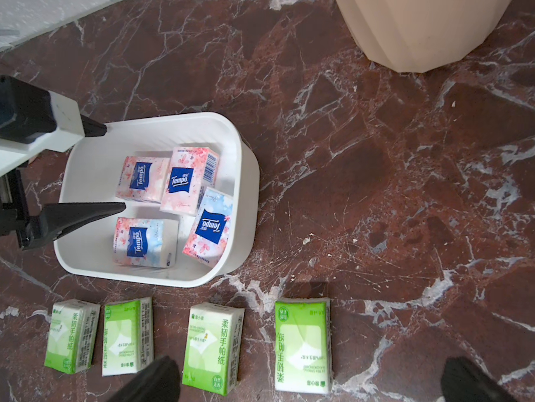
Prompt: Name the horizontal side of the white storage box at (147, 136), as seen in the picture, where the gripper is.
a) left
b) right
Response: b) right

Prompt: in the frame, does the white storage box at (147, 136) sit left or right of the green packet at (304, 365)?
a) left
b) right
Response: a) left

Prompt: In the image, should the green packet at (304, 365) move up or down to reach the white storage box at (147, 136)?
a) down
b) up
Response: b) up

